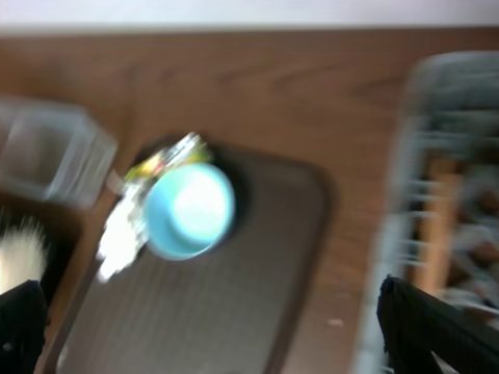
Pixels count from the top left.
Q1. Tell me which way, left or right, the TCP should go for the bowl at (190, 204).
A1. Left.

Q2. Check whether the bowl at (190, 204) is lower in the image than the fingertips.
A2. No.

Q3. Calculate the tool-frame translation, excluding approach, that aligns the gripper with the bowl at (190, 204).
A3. 2.2 centimeters left, 14.8 centimeters down.

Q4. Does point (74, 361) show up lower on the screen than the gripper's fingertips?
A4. Yes.

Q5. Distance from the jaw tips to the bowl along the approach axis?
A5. 34.5 centimeters.

